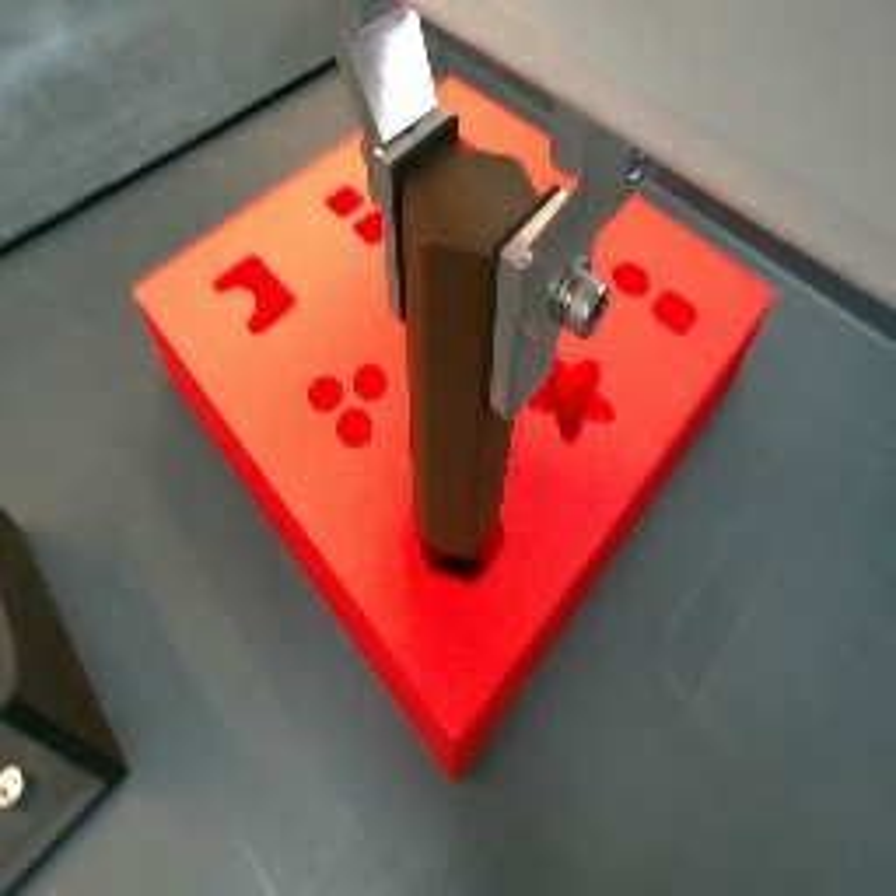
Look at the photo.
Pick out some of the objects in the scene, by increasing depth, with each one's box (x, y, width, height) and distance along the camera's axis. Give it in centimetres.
1. black plastic part: [0, 508, 126, 384]; 17.6 cm
2. red shape sorting board: [136, 80, 638, 697]; 25.8 cm

